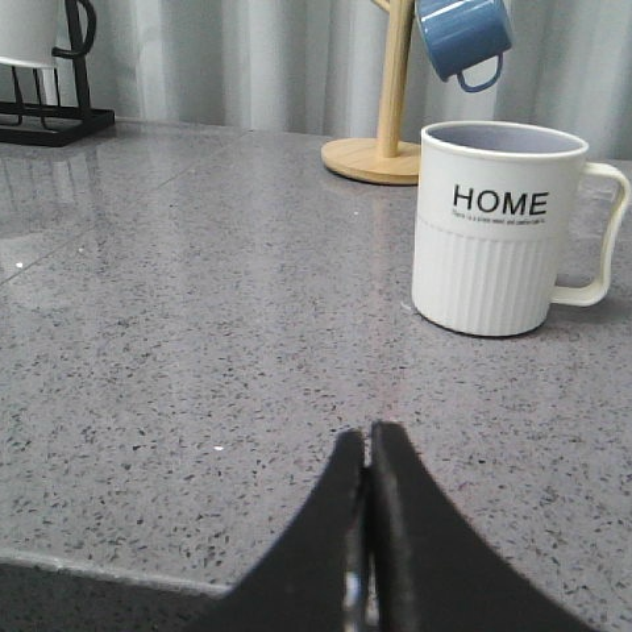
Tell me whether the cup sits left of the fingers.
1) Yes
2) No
2
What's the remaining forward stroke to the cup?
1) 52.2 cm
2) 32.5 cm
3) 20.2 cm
3
